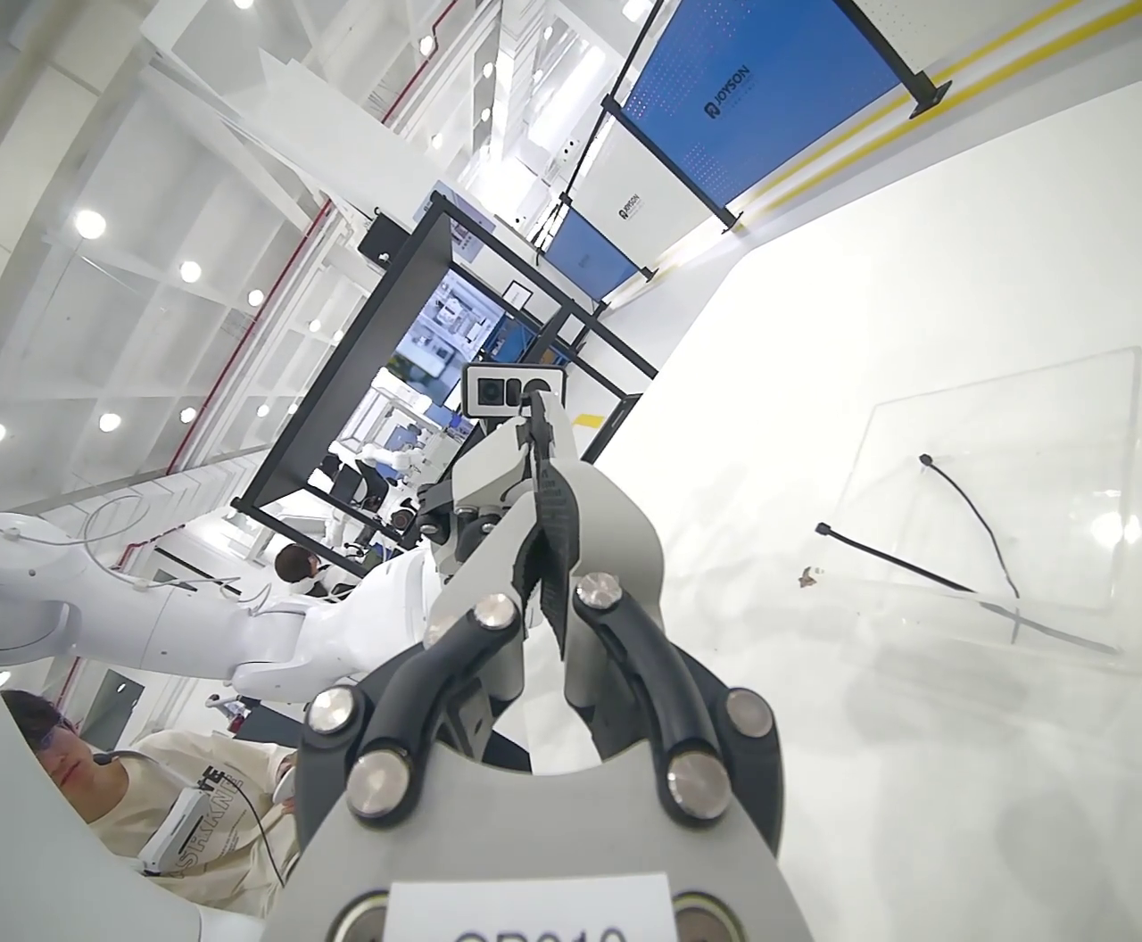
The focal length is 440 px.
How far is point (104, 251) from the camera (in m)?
2.848
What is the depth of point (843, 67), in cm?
130.3
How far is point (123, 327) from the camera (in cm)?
331.4
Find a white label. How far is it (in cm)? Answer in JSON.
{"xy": [600, 907], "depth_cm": 4.7}
